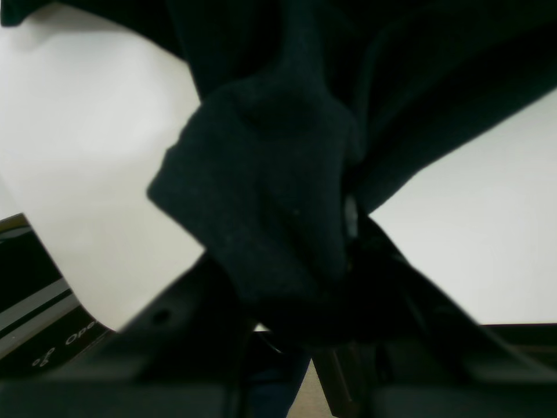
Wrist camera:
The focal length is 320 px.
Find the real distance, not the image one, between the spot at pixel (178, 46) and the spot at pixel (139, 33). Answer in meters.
0.038 m.
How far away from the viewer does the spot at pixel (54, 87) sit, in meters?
0.236 m.
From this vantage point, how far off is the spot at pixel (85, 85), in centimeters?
22.2 cm.
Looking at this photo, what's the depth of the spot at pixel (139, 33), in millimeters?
184 mm.
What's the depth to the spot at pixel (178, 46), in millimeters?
163 mm.
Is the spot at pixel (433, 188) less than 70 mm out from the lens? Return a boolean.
False
